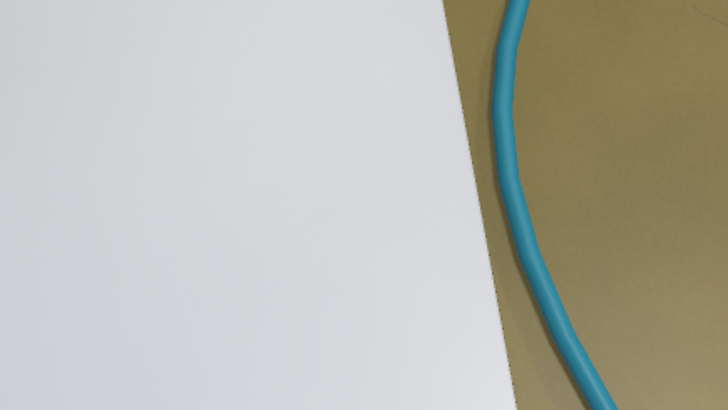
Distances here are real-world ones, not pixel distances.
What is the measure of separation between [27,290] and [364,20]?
0.083 metres

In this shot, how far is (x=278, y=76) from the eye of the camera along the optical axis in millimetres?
186

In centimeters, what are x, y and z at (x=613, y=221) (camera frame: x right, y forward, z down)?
(4.7, 17.4, 0.3)

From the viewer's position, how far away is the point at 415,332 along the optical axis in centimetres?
16.9

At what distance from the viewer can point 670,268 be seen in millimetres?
171

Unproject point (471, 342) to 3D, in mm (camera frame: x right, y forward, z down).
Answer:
(19, 168, 25)

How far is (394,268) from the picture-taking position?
0.173 metres

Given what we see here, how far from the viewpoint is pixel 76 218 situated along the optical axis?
17.8 cm

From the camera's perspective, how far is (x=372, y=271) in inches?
6.80

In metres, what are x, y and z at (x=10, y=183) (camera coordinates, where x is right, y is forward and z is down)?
(-0.067, 0.181, -0.004)

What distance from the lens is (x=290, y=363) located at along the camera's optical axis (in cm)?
16.8

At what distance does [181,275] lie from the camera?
0.570ft

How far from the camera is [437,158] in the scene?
180 millimetres
